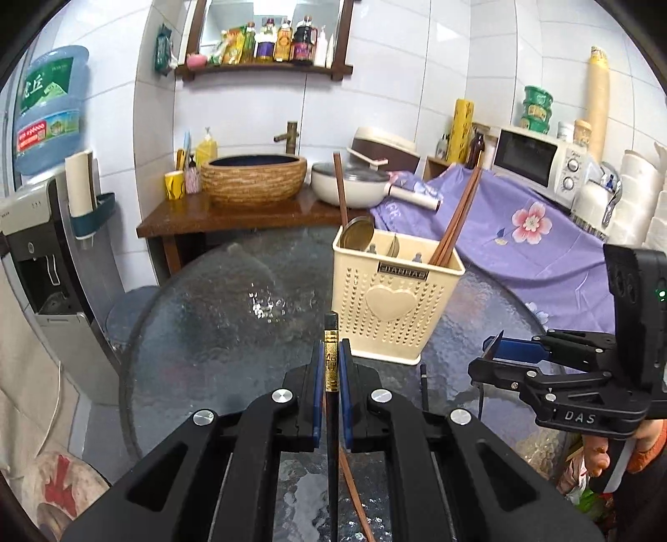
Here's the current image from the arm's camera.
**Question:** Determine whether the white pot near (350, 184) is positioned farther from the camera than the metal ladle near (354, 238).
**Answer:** yes

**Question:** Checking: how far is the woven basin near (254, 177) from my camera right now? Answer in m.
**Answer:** The camera is 0.692 metres from the woven basin near (254, 177).

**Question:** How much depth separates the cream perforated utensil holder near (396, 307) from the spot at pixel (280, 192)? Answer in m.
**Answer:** 0.495 metres behind.

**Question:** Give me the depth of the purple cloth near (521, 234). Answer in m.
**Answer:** That's 0.703 metres.

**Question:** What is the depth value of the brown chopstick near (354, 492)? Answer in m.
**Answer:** 0.182 metres from the camera.

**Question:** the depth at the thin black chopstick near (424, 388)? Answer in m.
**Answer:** About 0.299 metres.

